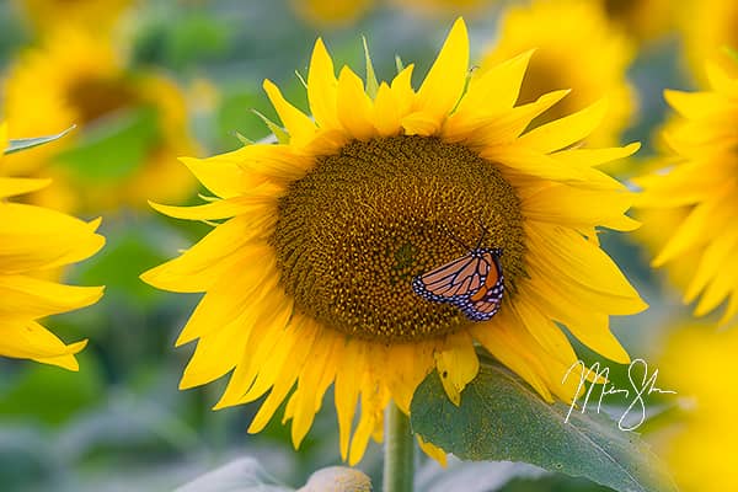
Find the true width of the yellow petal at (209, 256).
0.022 m
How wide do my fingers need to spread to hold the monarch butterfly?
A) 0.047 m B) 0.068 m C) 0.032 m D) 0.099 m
A
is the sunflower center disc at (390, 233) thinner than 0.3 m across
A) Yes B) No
A
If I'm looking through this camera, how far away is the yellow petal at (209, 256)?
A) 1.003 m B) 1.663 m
A
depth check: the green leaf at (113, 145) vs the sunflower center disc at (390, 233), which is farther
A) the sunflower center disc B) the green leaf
B
